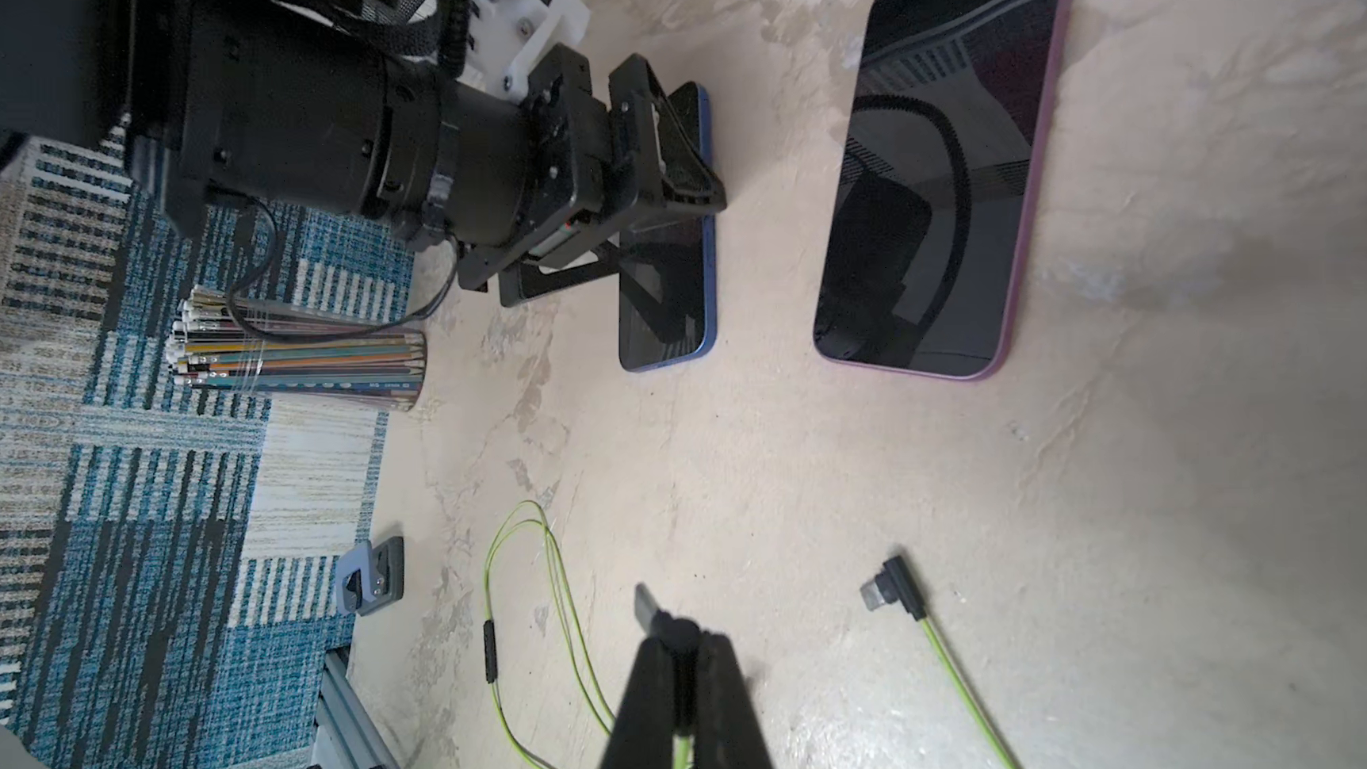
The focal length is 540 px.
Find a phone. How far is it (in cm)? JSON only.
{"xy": [969, 23], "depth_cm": 20.3}
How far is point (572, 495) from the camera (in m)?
0.344
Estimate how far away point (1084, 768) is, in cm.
15.0
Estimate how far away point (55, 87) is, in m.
0.128
